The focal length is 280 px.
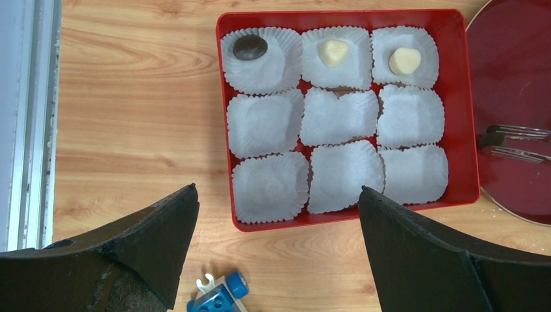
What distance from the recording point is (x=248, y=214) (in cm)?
28.9

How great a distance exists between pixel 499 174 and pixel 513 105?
3.54 inches

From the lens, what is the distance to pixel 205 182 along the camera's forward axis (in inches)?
12.05

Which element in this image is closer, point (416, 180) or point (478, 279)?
point (478, 279)

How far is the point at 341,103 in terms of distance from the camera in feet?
0.996

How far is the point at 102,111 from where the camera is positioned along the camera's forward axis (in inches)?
11.53

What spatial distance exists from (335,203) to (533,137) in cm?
27.8

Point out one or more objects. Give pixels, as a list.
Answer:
- tray [227, 97]

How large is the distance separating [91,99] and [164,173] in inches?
4.24

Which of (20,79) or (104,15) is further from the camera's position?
(20,79)

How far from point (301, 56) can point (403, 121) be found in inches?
5.46

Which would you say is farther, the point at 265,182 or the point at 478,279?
the point at 265,182

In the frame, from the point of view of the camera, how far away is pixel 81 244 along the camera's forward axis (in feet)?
0.239

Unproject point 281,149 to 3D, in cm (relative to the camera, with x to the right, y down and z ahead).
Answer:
(0.1, -1.0, 30.3)

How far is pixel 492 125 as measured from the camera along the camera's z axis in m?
0.347

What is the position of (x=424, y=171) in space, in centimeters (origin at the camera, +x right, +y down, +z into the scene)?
(16.6, 1.5, 32.3)

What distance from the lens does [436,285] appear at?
77mm

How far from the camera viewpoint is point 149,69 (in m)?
0.299
